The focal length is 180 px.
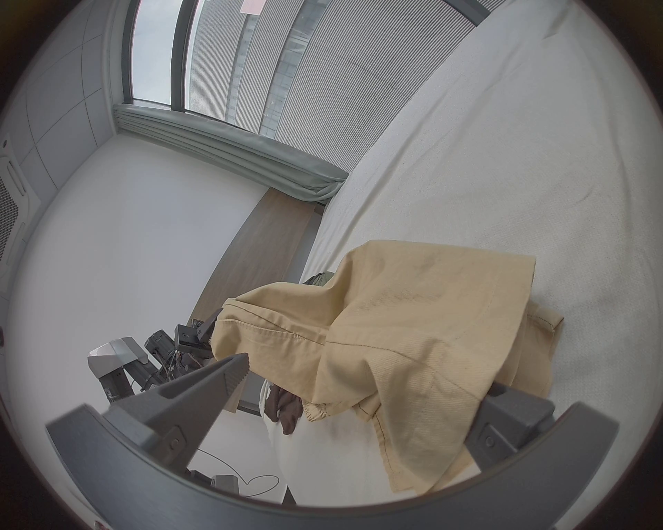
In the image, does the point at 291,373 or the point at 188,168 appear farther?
the point at 188,168

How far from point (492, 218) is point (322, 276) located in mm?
463

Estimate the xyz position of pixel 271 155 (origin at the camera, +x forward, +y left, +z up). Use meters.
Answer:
(1.073, 0.408, 0.756)

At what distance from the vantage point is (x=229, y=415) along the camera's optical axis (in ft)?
2.10

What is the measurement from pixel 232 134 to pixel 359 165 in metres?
0.91

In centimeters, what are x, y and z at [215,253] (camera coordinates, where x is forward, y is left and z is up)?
(98.3, 70.7, 7.3)

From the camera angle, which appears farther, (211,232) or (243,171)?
(243,171)

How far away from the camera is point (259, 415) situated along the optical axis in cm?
68.7

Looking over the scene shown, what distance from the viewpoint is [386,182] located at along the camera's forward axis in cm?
46.3

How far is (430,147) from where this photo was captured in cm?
31.4

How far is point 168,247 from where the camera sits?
0.87m

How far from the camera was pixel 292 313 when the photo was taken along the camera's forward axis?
235 millimetres

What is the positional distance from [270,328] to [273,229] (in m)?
1.04

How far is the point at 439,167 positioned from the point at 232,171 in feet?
4.90

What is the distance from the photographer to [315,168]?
114.2 cm

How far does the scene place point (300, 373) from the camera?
0.637ft

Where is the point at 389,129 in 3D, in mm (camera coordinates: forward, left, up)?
(717, -284, 663)

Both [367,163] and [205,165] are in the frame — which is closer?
[367,163]

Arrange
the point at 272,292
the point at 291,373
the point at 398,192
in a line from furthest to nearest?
the point at 398,192
the point at 272,292
the point at 291,373

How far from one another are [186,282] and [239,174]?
91.0 cm

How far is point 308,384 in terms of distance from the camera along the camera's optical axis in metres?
0.19

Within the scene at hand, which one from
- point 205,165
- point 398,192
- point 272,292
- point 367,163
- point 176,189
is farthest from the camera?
point 205,165

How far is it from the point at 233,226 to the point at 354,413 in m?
1.21
